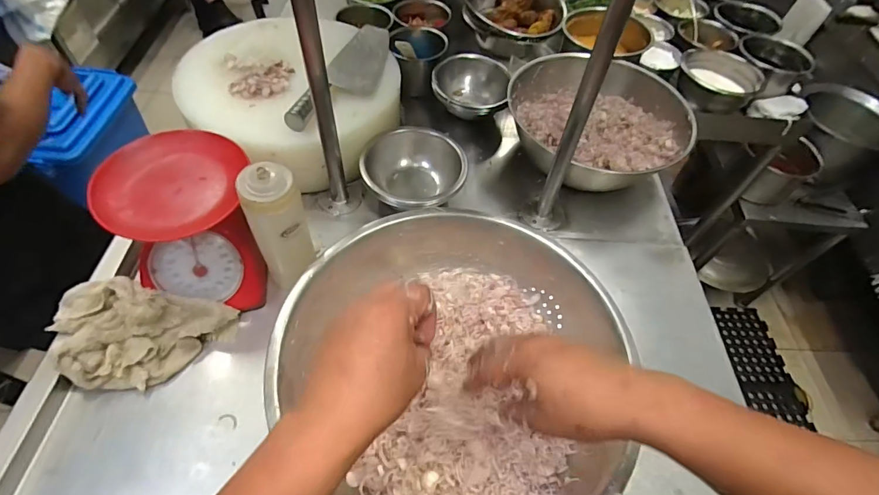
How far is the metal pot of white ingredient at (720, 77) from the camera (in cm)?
97.5
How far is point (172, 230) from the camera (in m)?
0.459
